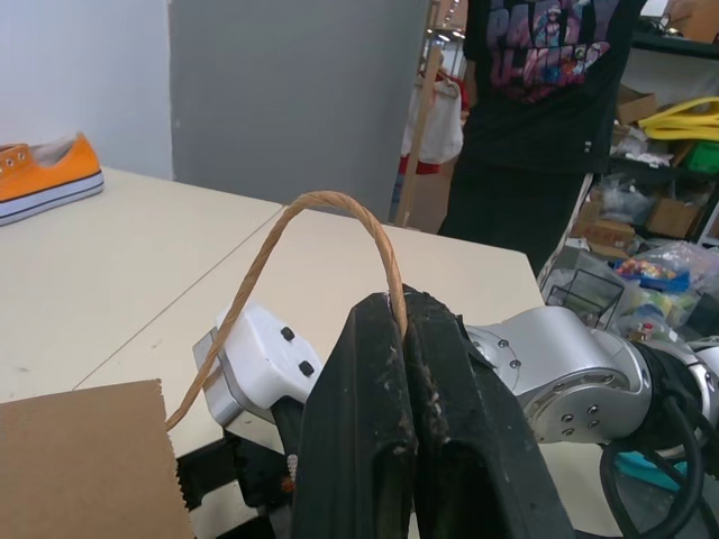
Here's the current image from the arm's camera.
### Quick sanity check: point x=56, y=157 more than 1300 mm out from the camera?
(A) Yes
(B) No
(B) No

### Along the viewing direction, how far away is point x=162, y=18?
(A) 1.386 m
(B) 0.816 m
(B) 0.816 m

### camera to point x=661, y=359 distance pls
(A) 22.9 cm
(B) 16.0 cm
(A) 22.9 cm

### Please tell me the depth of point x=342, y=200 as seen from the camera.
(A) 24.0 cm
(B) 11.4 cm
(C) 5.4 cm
(B) 11.4 cm

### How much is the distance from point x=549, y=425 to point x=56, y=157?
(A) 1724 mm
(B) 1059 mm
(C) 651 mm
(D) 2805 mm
(C) 651 mm

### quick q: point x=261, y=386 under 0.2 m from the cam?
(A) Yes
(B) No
(A) Yes

